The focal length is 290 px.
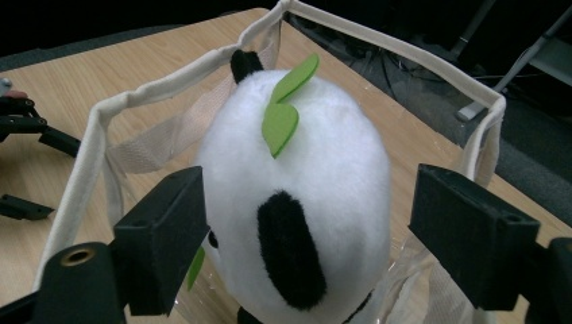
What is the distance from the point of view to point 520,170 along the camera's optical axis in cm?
137.2

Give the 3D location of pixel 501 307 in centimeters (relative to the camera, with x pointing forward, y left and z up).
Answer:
(6.9, -5.1, -3.4)

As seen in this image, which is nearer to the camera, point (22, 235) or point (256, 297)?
point (256, 297)

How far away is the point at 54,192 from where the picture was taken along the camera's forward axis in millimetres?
311

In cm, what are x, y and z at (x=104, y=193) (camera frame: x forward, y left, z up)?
(31.7, 19.7, -3.4)

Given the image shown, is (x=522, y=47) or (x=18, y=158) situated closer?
(x=18, y=158)

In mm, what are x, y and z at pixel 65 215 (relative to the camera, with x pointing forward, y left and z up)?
(103, 78, -19)

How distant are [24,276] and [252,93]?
11.27 inches

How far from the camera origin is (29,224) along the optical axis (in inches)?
11.25

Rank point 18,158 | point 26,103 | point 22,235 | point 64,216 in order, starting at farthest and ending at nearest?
point 18,158 > point 26,103 > point 22,235 > point 64,216

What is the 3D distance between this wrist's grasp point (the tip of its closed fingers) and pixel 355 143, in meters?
0.026

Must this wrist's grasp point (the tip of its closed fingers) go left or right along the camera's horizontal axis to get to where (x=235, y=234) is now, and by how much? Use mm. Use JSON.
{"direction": "left", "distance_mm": 28}

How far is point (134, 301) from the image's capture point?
0.066m

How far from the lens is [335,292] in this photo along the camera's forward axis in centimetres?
11.1

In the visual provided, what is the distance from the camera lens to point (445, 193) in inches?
3.19

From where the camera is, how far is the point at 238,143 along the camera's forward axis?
0.391 feet

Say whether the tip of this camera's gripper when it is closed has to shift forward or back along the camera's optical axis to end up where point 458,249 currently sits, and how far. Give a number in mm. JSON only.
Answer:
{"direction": "back", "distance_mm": 36}

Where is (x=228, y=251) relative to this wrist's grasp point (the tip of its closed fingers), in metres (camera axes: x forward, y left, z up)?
(0.009, 0.032, -0.029)

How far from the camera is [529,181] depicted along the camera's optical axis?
133.6 centimetres

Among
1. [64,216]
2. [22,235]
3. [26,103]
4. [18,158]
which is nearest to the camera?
[64,216]

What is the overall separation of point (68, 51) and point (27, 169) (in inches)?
64.75

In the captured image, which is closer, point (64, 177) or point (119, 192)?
point (119, 192)

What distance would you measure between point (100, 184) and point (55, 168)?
0.056m

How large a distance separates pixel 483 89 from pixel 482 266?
146 mm

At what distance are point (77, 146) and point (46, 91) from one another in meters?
0.139

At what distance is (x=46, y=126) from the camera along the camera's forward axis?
0.311 metres

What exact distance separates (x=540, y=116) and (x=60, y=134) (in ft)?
7.186
